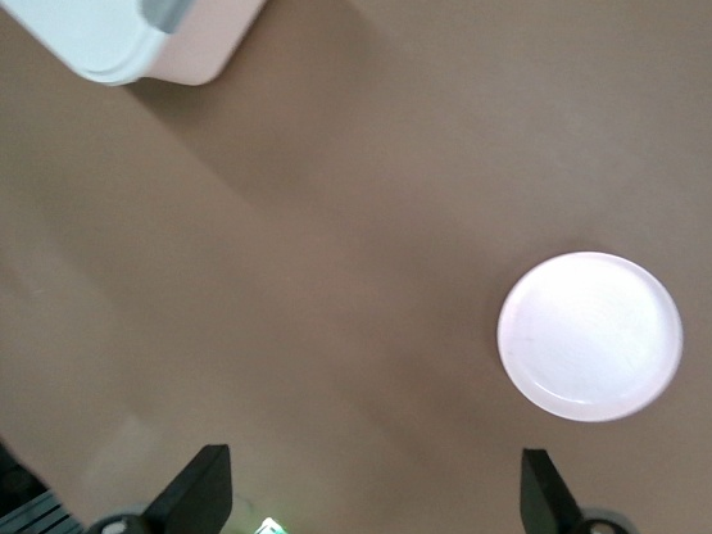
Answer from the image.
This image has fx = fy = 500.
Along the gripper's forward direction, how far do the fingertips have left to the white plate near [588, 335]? ~14.7 in
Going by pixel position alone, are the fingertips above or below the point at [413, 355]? below
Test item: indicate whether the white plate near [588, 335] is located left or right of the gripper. right
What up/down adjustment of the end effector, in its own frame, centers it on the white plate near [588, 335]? down: 1.8 in
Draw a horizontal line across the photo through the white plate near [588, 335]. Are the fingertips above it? no
